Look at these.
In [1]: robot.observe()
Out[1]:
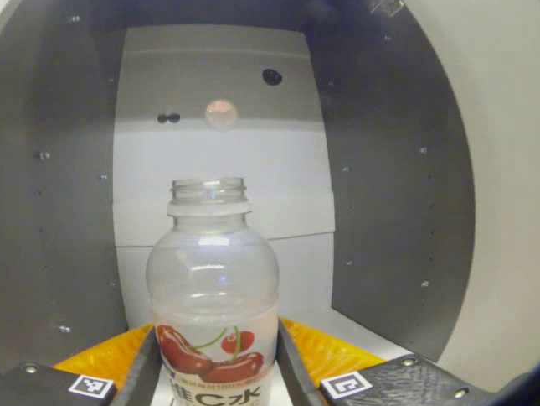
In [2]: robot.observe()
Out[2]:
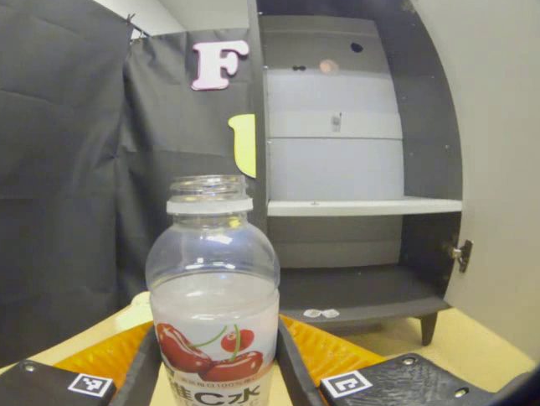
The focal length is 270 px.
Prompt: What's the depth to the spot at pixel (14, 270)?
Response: The camera is separated from the spot at pixel (14, 270) by 52 centimetres.

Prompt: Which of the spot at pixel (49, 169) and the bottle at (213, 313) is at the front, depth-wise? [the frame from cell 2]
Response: Comparing how far the spot at pixel (49, 169) and the bottle at (213, 313) are from the camera, the nearer is the bottle at (213, 313).

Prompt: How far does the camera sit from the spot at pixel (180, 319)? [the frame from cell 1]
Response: From the lens, the spot at pixel (180, 319) is about 10 centimetres away.

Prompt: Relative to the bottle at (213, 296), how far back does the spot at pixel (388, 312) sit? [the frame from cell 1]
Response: Relative to the camera, the spot at pixel (388, 312) is deeper than the bottle at (213, 296) by 19 centimetres.

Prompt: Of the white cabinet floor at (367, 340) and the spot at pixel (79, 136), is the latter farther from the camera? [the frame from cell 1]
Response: no

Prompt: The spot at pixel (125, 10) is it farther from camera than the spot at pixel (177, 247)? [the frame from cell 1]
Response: yes

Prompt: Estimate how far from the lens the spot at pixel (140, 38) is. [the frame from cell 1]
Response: The range from the camera to the spot at pixel (140, 38) is 37 centimetres.

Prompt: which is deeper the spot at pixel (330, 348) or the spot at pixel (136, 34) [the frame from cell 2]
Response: From the camera's viewpoint, the farther of the spot at pixel (330, 348) and the spot at pixel (136, 34) is the spot at pixel (136, 34).

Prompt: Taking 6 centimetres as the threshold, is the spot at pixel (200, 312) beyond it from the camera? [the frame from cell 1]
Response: yes

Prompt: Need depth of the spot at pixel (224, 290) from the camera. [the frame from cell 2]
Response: From the lens, the spot at pixel (224, 290) is about 11 centimetres away.

